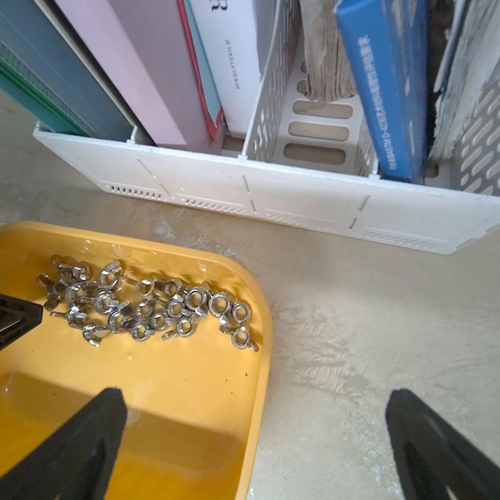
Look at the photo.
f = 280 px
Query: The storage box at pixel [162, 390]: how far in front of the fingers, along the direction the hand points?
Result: About 0.099 m.
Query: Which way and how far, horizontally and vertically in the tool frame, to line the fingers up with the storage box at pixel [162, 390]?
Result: Left 0.079 m / down 0.119 m.
